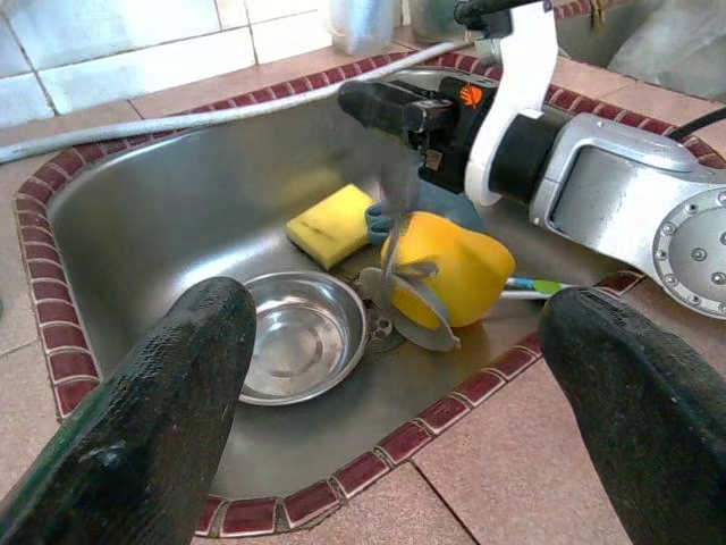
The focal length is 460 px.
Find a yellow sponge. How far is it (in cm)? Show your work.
Pixel: (332, 226)
Endpoints: (302, 249), (375, 204)
Size in pixels = sqrt((375 - 302)^2 + (249 - 204)^2) = 86 px
Actual size ≈ 8.9 cm
Distance from the camera = focal length * actual size / size in pixels = 460 * 8.9 / 86 = 47.6 cm
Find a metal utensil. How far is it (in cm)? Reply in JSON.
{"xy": [399, 298], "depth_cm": 37.5}
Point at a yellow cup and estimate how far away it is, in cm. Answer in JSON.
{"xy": [448, 267], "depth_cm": 33.9}
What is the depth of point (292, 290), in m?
0.422
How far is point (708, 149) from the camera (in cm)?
31.1
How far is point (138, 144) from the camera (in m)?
0.362
